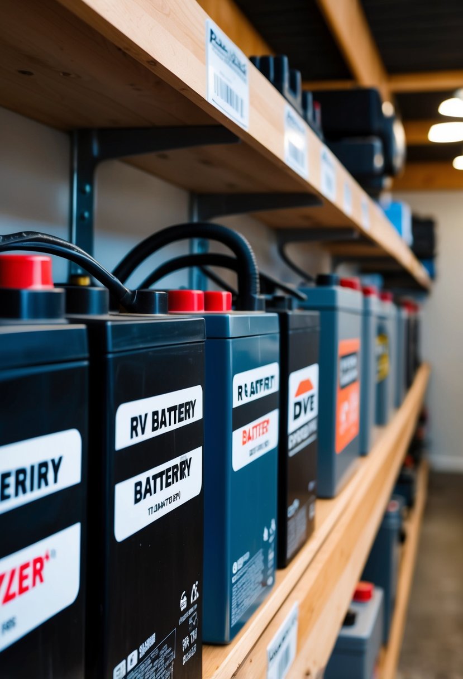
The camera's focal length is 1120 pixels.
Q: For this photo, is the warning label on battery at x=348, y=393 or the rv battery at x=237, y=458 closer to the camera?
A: rv battery
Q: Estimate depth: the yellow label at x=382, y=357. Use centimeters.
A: 183
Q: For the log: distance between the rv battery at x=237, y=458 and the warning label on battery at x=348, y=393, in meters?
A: 0.51
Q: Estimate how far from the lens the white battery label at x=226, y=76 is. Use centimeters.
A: 76
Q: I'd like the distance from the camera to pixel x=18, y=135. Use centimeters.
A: 88
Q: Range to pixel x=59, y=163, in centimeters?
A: 93
